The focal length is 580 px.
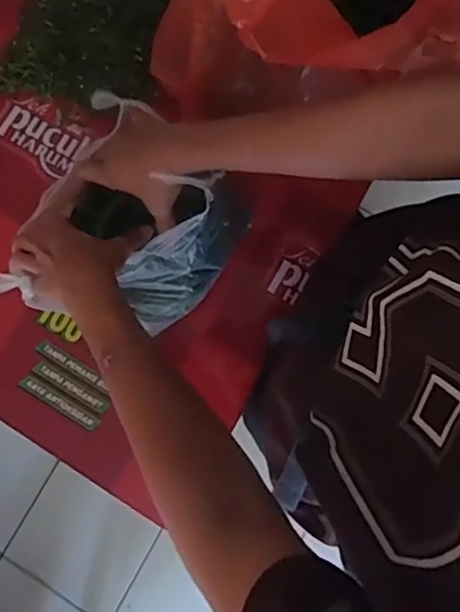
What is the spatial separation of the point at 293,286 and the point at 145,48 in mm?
386

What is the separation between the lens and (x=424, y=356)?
0.345 m

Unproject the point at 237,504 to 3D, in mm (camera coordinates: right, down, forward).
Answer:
(3, 123, 403)

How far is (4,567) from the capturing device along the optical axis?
1462 mm

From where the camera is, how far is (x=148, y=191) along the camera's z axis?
0.594m

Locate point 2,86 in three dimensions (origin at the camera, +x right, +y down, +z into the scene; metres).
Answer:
(-0.325, -0.315, 0.777)

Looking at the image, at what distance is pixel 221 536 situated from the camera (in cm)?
38.8

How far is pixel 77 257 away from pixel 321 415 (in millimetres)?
280

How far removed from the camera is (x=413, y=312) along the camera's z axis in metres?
0.355

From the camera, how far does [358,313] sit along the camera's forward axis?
39.9 cm

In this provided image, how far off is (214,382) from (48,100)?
22.87 inches

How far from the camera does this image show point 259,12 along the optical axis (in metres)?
0.470

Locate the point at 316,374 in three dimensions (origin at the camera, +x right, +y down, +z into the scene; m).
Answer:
(0.065, 0.048, 0.468)

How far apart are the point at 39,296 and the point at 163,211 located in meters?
0.168

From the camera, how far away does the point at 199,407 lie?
1.573 feet

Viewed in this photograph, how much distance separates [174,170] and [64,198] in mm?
158

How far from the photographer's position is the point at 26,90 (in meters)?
0.780

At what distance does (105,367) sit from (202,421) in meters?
0.094
